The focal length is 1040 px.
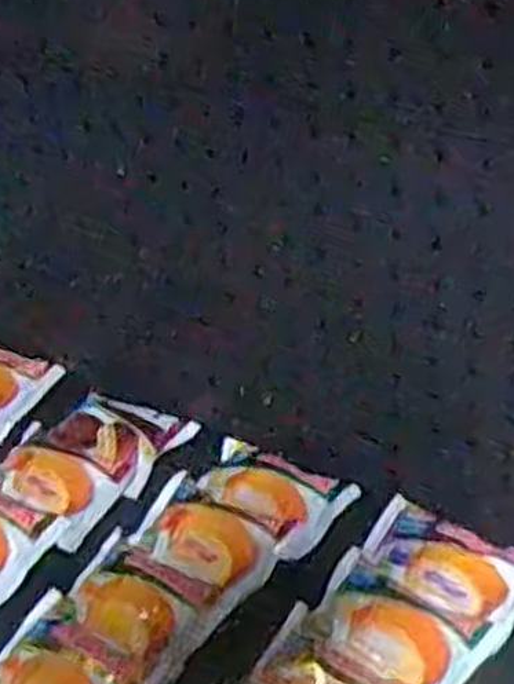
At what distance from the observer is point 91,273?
2.576 feet

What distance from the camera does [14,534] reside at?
64.0cm

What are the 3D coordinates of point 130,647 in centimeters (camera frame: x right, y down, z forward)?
(-7.0, 17.0, 56.2)

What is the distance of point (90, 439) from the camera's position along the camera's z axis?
2.421 feet

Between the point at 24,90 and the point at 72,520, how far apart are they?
0.296 meters

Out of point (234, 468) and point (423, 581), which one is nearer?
point (423, 581)

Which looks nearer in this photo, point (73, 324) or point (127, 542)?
point (127, 542)

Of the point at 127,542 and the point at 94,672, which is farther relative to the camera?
the point at 127,542

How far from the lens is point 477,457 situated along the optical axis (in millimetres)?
630

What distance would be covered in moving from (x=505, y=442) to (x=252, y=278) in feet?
0.671

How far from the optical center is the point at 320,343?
2.244 ft

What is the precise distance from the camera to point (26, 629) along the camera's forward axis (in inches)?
22.68

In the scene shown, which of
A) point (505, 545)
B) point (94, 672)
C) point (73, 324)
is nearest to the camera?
point (94, 672)

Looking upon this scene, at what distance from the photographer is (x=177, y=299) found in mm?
755

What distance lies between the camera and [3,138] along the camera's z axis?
2.467ft

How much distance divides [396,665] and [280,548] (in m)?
0.110

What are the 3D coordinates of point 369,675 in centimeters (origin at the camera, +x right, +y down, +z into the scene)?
(6.0, 17.8, 54.1)

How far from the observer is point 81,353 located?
2.610 ft

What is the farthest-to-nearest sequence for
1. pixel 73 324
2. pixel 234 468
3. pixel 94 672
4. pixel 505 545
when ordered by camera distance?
pixel 73 324 → pixel 234 468 → pixel 505 545 → pixel 94 672

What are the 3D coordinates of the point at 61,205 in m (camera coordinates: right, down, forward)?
(-0.144, -0.099, 0.776)

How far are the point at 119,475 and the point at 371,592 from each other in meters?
0.202

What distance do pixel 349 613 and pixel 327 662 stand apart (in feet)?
0.123

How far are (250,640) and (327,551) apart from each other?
8.2cm
